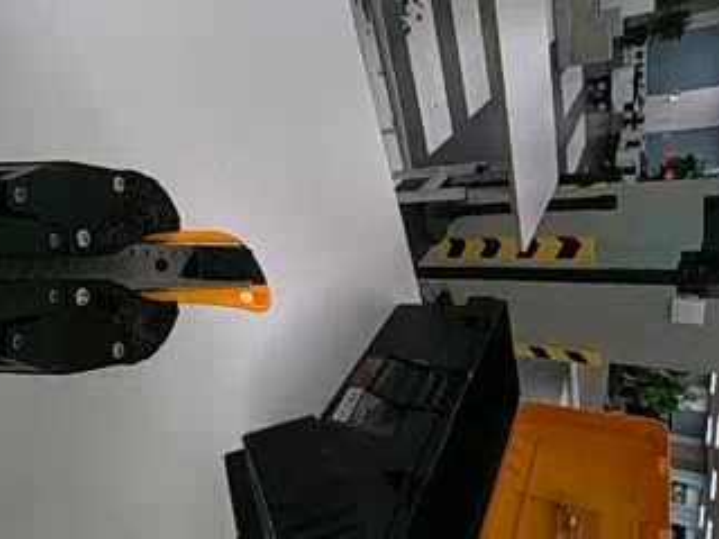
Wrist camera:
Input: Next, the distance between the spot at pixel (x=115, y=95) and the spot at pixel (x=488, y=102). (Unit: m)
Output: 3.6
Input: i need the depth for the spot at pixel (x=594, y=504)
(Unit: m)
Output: 0.6
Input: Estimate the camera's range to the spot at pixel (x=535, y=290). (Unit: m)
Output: 2.6
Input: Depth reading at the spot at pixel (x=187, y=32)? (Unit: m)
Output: 0.4
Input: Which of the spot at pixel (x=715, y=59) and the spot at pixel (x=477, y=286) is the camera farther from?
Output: spot at pixel (x=715, y=59)
